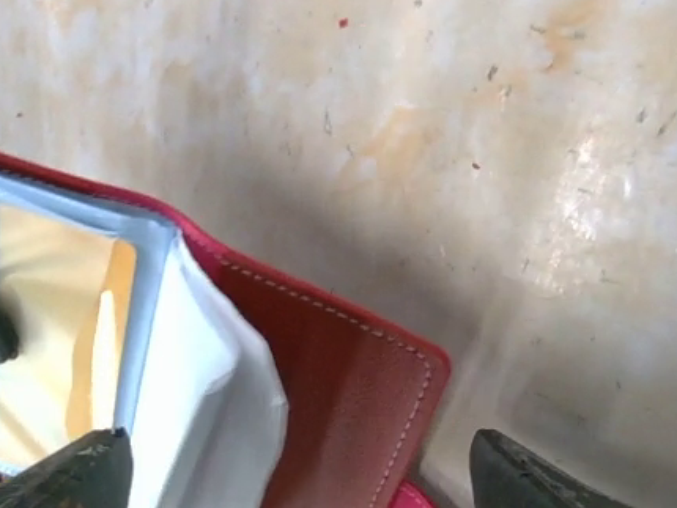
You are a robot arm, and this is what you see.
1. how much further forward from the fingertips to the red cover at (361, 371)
0.7 in.
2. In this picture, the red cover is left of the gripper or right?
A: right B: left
A
